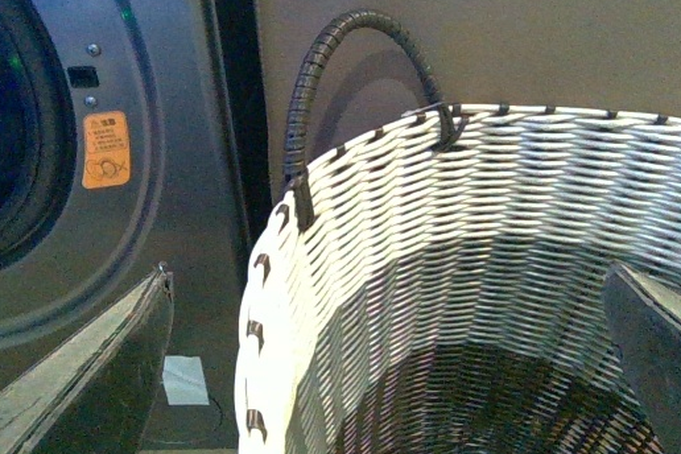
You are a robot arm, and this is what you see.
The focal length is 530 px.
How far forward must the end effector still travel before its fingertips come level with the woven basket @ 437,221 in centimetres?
~26.0 cm
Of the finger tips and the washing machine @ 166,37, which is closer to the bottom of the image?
the finger tips
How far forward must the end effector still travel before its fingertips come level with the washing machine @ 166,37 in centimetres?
~25.7 cm
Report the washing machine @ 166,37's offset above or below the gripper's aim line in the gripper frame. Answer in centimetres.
3.1 cm down
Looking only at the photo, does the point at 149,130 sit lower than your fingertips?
no
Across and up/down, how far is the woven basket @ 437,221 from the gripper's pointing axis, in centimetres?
7.4 cm to the right; 17.9 cm down
